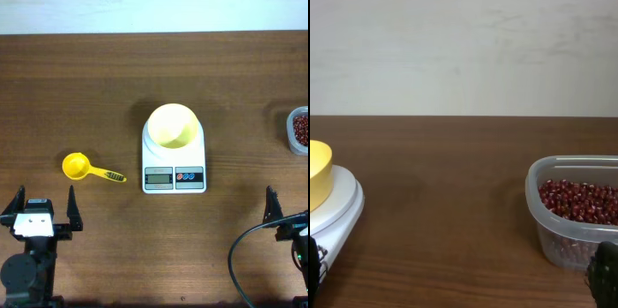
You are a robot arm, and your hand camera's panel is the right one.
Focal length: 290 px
Operator: Along the gripper's forward direction, how far do the fingertips have left to the tub located at (576, 250)?
A: 123 millimeters B: 80 millimeters C: 187 millimeters
Robot: A
Operator: Give the lateral move that would center the gripper on the tub located at (576, 250).
A: 105 millimeters right B: 105 millimeters left
Robot: A
